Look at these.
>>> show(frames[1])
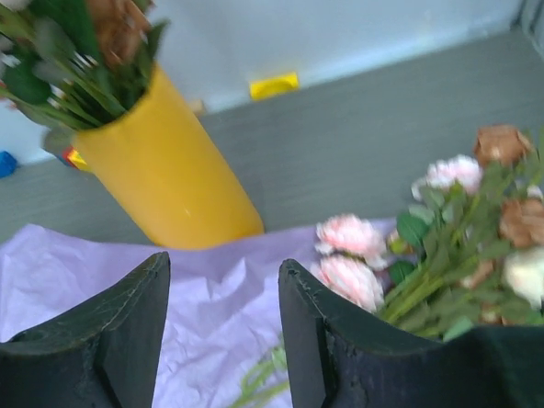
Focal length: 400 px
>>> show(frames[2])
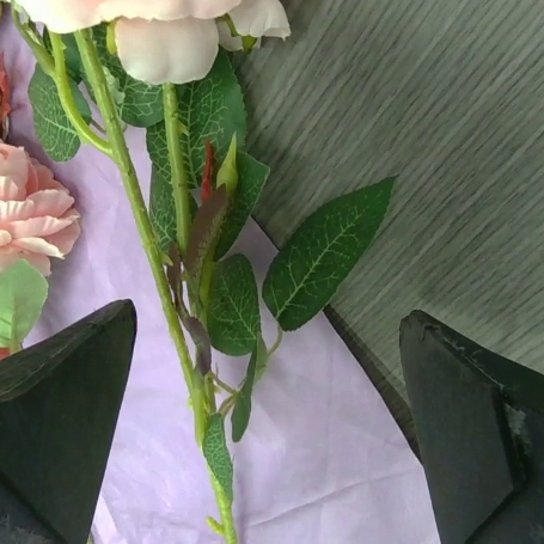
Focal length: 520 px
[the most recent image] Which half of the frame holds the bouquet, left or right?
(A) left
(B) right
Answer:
A
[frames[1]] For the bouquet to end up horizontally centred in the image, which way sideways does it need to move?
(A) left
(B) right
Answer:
A
